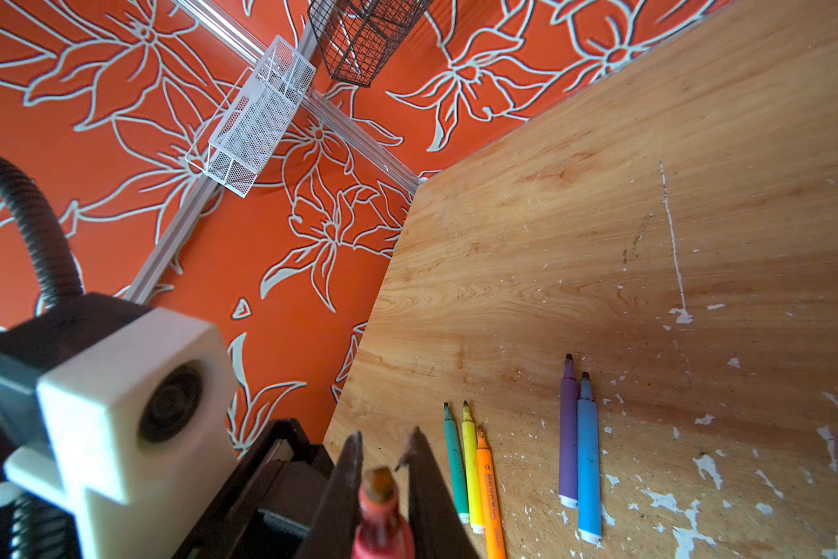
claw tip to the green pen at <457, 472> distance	31.6 cm
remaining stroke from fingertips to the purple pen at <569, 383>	16.0 cm
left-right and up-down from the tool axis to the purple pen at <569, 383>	17.9 cm right; 13.9 cm down
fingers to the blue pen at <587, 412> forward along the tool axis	13.2 cm
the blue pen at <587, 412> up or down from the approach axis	Down
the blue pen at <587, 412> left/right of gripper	Right
